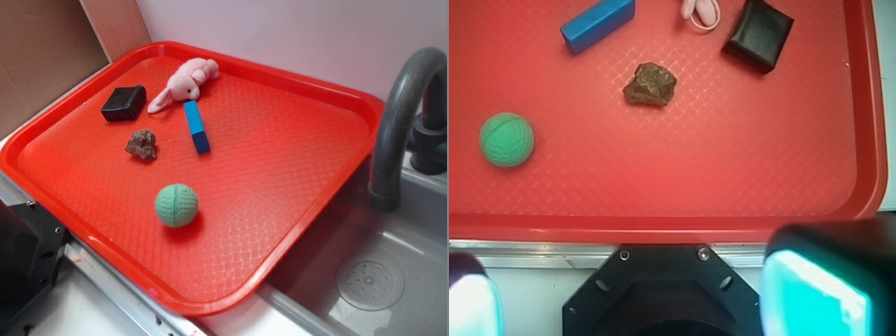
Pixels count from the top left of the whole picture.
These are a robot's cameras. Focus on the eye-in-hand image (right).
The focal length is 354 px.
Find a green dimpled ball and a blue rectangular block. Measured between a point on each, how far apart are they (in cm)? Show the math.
Green dimpled ball: at (507, 139), depth ≈ 25.0 cm
Blue rectangular block: at (597, 20), depth ≈ 26.3 cm
Offset in the image plane ≈ 10.9 cm
Depth offset = 26.3 − 25.0 = 1.3 cm
Straight-line distance = √(offset in the image plane² + depth offset²) = √(10.9² + 1.3²) = 11.0 cm
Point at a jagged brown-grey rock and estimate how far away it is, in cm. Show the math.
Pixel: (649, 84)
Opposite edges: (640, 105), (664, 68)
Apparent size = √((664 − 640)² + (105 − 68)²) = 44 px
Real size ≈ 3.5 cm
Distance from the camera = focal length × real size ÷ apparent size = 354 × 3.5 ÷ 44 = 28.2 cm
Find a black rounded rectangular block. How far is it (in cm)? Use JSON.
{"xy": [759, 33], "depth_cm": 27.2}
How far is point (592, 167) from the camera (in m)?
0.281
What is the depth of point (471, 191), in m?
0.280
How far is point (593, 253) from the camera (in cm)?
27.6
